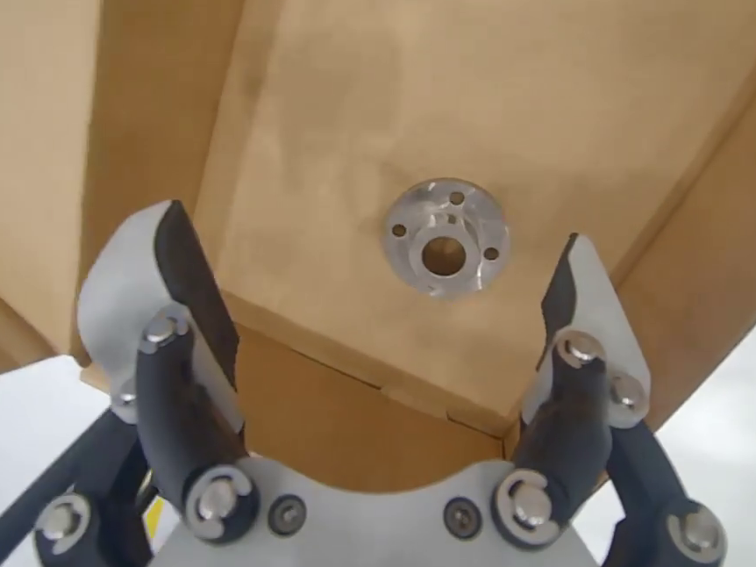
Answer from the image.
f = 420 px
What gripper opening do I need for the round metal flange seen at 443,249, in inches? Tell me briefly.
2.2in or so.
How far into the scene is the round metal flange seen at 443,249, counting from the camera, in inches? Tell me briefly.
Estimated at 7.7in.
